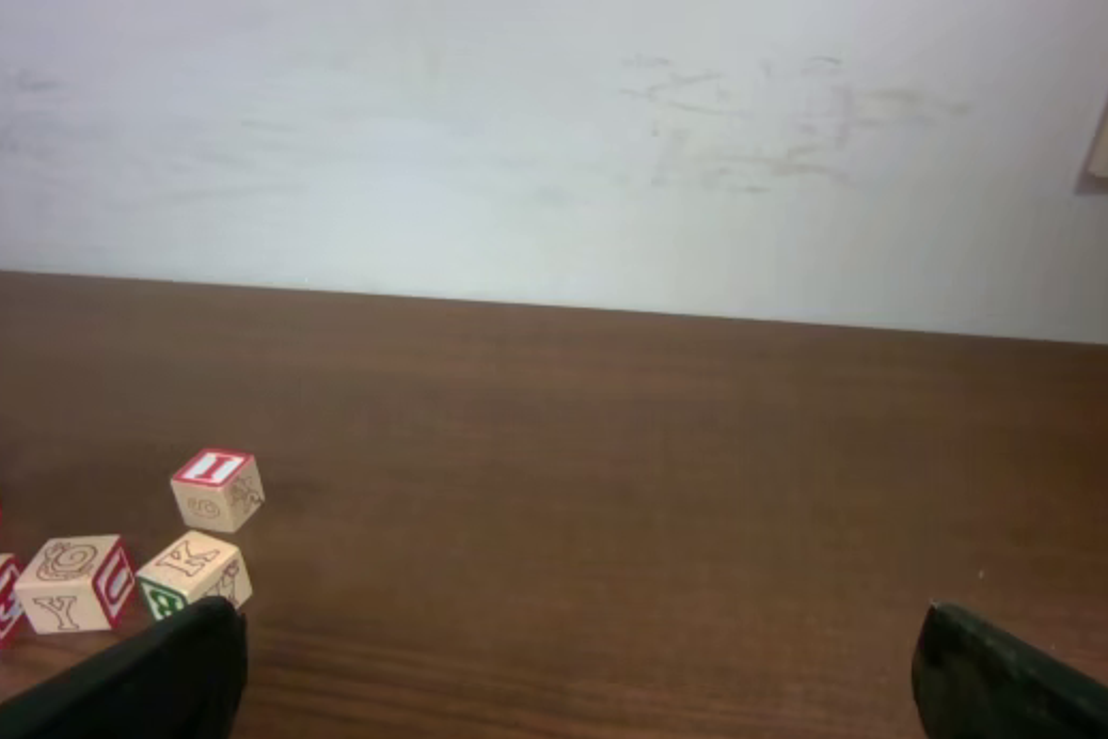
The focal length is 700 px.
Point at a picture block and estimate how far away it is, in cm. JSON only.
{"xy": [77, 579], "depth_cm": 28.6}
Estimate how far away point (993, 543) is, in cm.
36.7
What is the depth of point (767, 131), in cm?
53.7
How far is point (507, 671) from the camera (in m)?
0.290
